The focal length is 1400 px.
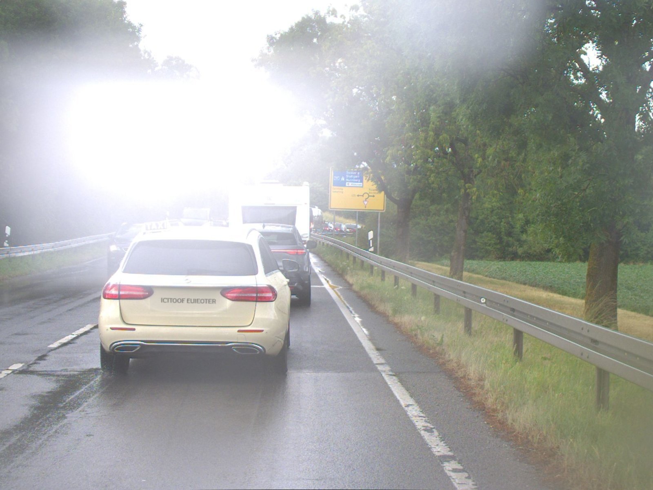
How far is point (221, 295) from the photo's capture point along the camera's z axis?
12.8 m

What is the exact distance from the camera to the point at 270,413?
11.4 m

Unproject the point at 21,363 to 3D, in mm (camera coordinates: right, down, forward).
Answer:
(-3214, 1242, 14695)

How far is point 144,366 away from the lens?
12800 millimetres

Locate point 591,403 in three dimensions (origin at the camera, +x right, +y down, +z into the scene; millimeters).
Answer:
(2036, 1207, 10761)

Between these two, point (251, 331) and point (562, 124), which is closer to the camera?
point (251, 331)

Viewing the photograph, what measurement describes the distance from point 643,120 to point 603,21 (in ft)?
14.2

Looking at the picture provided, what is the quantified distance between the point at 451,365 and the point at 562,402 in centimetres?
413

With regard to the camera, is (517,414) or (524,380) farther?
(524,380)

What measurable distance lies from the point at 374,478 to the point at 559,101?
14212 millimetres

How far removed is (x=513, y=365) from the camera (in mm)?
13476

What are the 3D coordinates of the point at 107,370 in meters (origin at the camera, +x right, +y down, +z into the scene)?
(-2.01, 1.14, 12.80)

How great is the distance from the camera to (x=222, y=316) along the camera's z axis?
42.0 ft

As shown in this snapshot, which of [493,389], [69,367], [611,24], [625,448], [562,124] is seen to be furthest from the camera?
[562,124]

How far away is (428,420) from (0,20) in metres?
41.4

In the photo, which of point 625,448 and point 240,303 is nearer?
point 625,448

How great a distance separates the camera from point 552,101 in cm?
2131

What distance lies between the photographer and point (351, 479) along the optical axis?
8337mm

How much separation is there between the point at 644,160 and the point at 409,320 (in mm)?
4263

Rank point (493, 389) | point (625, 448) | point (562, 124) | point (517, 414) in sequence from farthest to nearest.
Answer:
point (562, 124), point (493, 389), point (517, 414), point (625, 448)

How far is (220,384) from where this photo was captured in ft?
42.7

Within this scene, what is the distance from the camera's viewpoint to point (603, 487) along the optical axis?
7.78 m

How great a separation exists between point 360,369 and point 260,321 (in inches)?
77.3
